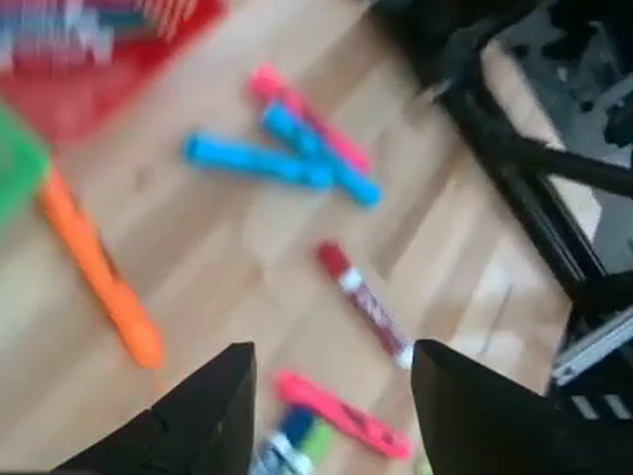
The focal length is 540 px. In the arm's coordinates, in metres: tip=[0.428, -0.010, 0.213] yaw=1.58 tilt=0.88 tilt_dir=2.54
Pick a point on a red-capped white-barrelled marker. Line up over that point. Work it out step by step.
Red-capped white-barrelled marker: pixel (337, 262)
Where the gripper would land: (69, 426)
Error right in the image ≈ 0.173 m
Error up in the image ≈ 0.124 m
Image right, in the arm's axes = (cos(yaw), sin(yaw)) = (cos(1.58), sin(1.58)) = (-0.009, 1.000)
Image up, in the arm's axes = (-sin(yaw), cos(yaw)) = (-1.000, -0.009)
Move = error right · image right + error up · image up = 0.173 · (-0.009, 1.000) + 0.124 · (-1.000, -0.009) = (-0.126, 0.172) m
Goal = tip + move = (0.428, -0.010) + (-0.126, 0.172) = (0.302, 0.162) m
Length of the move = √((-0.126)² + 0.172²) = 0.213 m
Lined up before the move (within 0.02 m)? 0.213 ≥ 0.02, so no
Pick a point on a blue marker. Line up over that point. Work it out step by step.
Blue marker: pixel (284, 123)
Where the gripper would land: (69, 426)
Error right in the image ≈ 0.118 m
Error up in the image ≈ 0.221 m
Image right, in the arm's axes = (cos(yaw), sin(yaw)) = (cos(1.58), sin(1.58)) = (-0.009, 1.000)
Image up, in the arm's axes = (-sin(yaw), cos(yaw)) = (-1.000, -0.009)
Move = error right · image right + error up · image up = 0.118 · (-0.009, 1.000) + 0.221 · (-1.000, -0.009) = (-0.222, 0.116) m
Goal = tip + move = (0.428, -0.010) + (-0.222, 0.116) = (0.206, 0.106) m
Length of the move = √((-0.222)² + 0.116²) = 0.250 m
Lined up before the move (within 0.02 m)? 0.250 ≥ 0.02, so no
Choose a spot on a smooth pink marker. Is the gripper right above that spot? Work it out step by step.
Smooth pink marker: pixel (270, 86)
Where the gripper would land: (69, 426)
Error right in the image ≈ 0.107 m
Error up in the image ≈ 0.250 m
Image right, in the arm's axes = (cos(yaw), sin(yaw)) = (cos(1.58), sin(1.58)) = (-0.009, 1.000)
Image up, in the arm's axes = (-sin(yaw), cos(yaw)) = (-1.000, -0.009)
Move = error right · image right + error up · image up = 0.107 · (-0.009, 1.000) + 0.250 · (-1.000, -0.009) = (-0.251, 0.105) m
Goal = tip + move = (0.428, -0.010) + (-0.251, 0.105) = (0.177, 0.095) m
Length of the move = √((-0.251)² + 0.105²) = 0.272 m
Lined up (within 0.02 m)? 0.272 ≥ 0.02, so no
